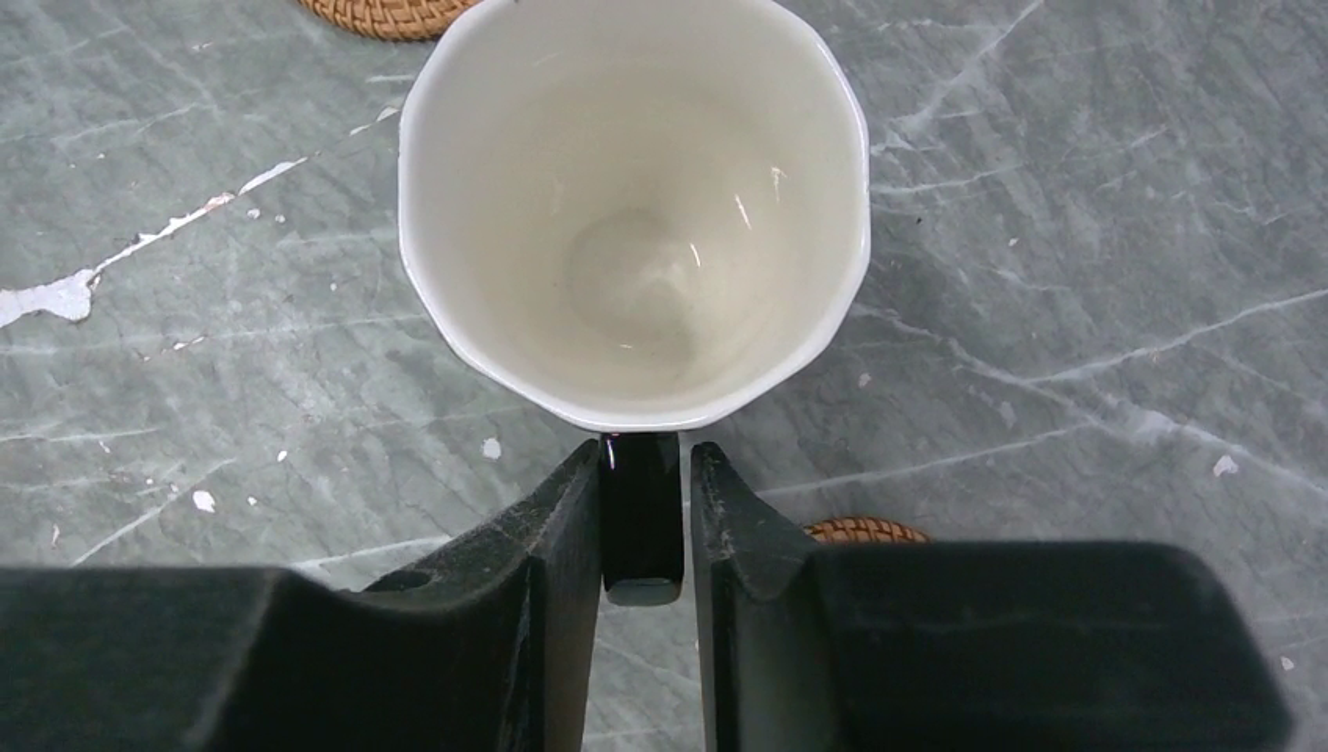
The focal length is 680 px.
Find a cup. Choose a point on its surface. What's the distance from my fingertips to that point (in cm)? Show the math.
Where the fingertips would meet: pixel (650, 458), depth ≈ 14.9 cm
Cup: pixel (555, 155), depth ≈ 13.9 cm
Forward = object depth - fingertip depth = 13.9 - 14.9 = -1.0 cm
Right of the fingertips ≈ -1.9 cm
Down from the fingertips ≈ -6.3 cm
Distance = √(forward² + right² + down²) = √((-1.0)² + (-1.9)² + (-6.3)²) = 6.7 cm
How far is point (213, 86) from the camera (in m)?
0.23
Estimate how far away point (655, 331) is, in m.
0.18
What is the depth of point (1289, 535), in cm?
25.0
